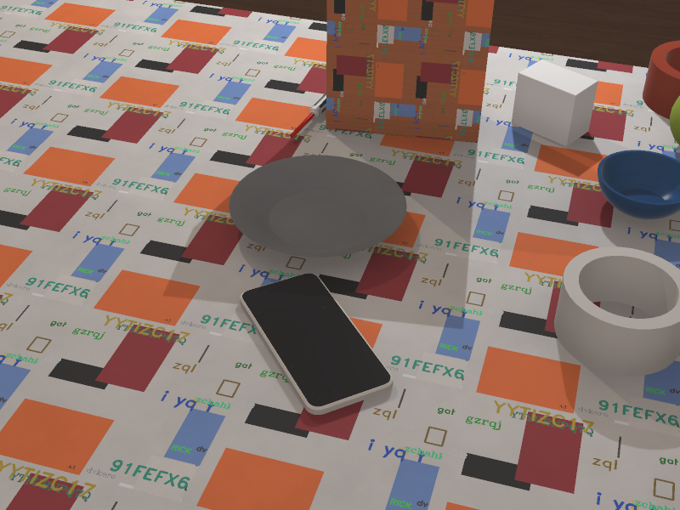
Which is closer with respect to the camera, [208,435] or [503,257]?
[208,435]

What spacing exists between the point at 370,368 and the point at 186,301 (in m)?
0.171

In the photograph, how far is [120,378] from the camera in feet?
2.449

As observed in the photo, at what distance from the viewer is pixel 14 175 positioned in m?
0.960

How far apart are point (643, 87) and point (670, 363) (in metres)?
0.439

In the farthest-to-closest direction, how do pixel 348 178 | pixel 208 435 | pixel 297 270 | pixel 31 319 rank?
pixel 348 178
pixel 297 270
pixel 31 319
pixel 208 435

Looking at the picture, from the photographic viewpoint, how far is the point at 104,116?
1052 millimetres

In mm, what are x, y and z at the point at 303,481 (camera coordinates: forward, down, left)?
(673, 153, 25)

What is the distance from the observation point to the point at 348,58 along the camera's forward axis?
0.983 m

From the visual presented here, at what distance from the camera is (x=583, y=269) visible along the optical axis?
0.787 metres

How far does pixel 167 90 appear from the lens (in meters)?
1.098

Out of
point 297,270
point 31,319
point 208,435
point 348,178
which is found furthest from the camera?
point 348,178

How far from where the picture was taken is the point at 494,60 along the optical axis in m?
1.166

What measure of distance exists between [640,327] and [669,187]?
0.849 ft

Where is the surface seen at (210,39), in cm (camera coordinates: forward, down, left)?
(119.9, -26.0, 15.6)

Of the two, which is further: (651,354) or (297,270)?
(297,270)

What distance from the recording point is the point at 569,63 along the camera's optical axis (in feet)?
3.818

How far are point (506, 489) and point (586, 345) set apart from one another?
0.145 m

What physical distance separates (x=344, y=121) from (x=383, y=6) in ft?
0.438

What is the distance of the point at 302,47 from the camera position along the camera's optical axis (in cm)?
118.6

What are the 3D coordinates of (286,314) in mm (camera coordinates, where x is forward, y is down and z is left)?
(795, 47, 43)

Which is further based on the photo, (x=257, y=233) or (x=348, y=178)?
(x=348, y=178)

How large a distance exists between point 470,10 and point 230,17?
414mm
